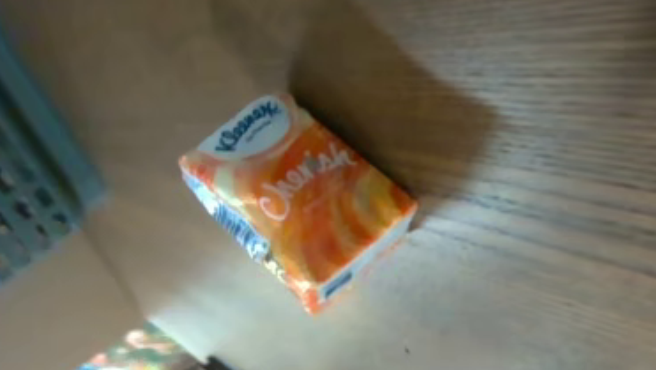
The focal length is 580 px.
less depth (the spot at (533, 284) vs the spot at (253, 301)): the spot at (533, 284)
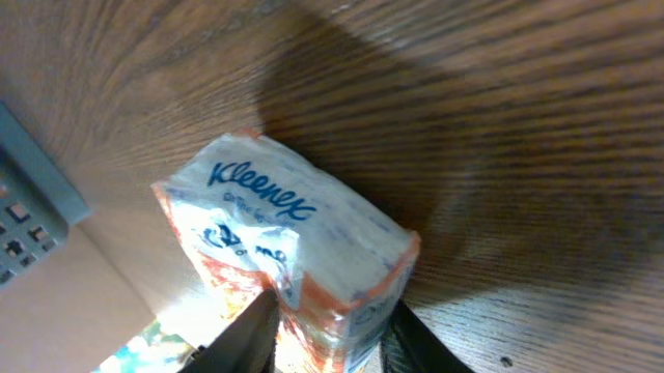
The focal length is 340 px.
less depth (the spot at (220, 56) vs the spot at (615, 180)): the spot at (615, 180)
